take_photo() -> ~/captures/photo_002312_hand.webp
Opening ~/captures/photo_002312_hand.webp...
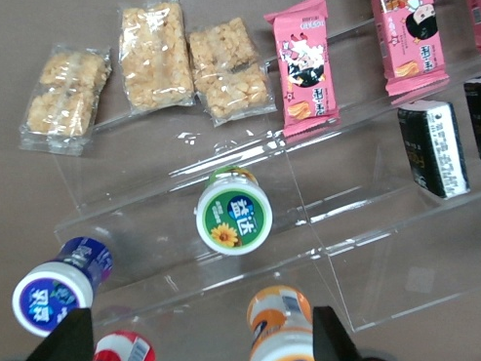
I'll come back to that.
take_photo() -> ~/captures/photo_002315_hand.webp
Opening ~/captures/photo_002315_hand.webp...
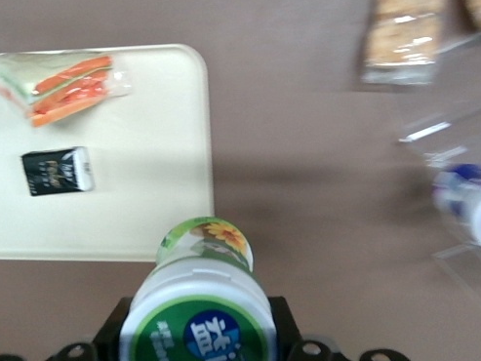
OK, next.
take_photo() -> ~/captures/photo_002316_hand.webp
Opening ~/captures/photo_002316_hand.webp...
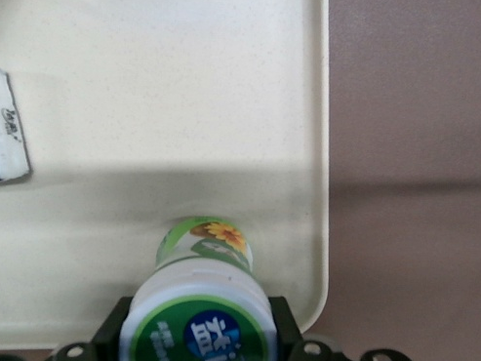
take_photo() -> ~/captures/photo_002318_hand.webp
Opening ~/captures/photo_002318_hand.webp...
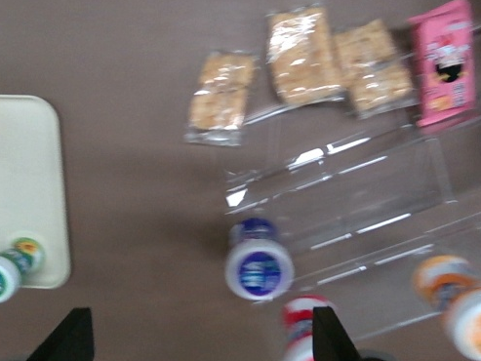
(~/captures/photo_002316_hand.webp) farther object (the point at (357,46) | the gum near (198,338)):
The point at (357,46).
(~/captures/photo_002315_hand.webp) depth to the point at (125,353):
0.120 metres.
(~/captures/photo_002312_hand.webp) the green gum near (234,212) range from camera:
0.268 metres.
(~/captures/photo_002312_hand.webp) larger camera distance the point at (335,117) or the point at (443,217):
The point at (443,217).
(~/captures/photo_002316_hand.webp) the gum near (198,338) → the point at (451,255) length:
0.153 metres.
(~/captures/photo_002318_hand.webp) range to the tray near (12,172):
0.491 metres.
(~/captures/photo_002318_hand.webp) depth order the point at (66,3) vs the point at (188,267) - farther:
The point at (188,267).
